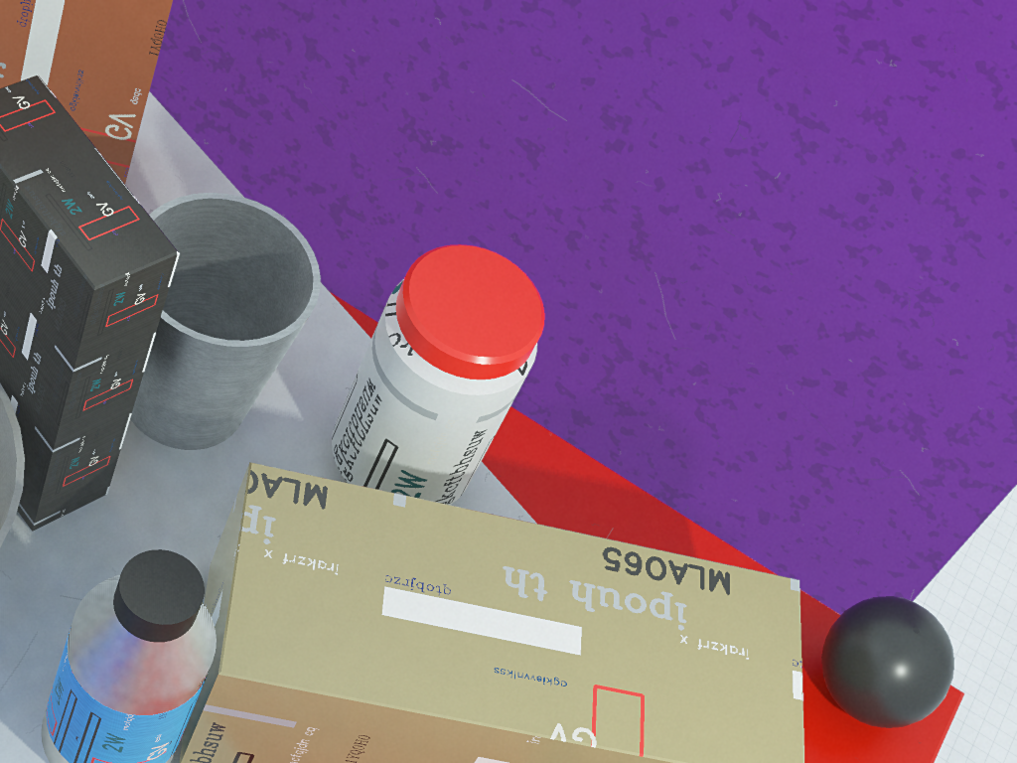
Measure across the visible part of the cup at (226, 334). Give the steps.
True size ≈ 10.9 cm
Endpoints: (216, 444), (239, 197)
Apparent size = √((239 − 216)² + (444 − 197)²) = 248 px
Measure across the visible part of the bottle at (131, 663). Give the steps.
True size ≈ 5.1 cm
Endpoints: (65, 643), (203, 685)
Apparent size = √((203 − 65)² + (685 − 643)²) = 144 px
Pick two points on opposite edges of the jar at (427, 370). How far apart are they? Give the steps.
True size ≈ 6.3 cm
Endpoints: (368, 345), (510, 405)
Apparent size = √((510 − 368)² + (405 − 345)²) = 154 px
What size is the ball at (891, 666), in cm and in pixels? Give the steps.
True size ≈ 5.5 cm
Endpoints: (840, 615), (934, 708)
Apparent size = √((934 − 840)² + (708 − 615)²) = 132 px
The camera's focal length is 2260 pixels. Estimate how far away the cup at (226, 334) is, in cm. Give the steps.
Distance = focal length × true size / apparent size = 2260 × 10.9 / 248 = 99.3 cm
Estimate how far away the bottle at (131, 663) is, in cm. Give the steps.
Distance = focal length × true size / apparent size = 2260 × 5.1 / 144 = 80.0 cm
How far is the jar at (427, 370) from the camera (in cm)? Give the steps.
Distance = focal length × true size / apparent size = 2260 × 6.3 / 154 = 92.5 cm
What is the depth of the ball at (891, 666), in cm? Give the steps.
Distance = focal length × true size / apparent size = 2260 × 5.5 / 132 = 94.2 cm
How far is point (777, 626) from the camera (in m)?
0.905
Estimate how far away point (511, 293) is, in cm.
91.4
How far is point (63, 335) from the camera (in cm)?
82.7
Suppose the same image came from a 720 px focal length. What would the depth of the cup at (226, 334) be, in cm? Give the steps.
Distance = focal length × true size / apparent size = 720 × 10.9 / 248 = 31.6 cm
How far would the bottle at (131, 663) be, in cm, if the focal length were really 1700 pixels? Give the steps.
Distance = focal length × true size / apparent size = 1700 × 5.1 / 144 = 60.2 cm
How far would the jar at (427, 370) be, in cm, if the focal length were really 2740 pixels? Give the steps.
Distance = focal length × true size / apparent size = 2740 × 6.3 / 154 = 112.1 cm
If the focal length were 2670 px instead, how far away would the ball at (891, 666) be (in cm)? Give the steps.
Distance = focal length × true size / apparent size = 2670 × 5.5 / 132 = 111.2 cm
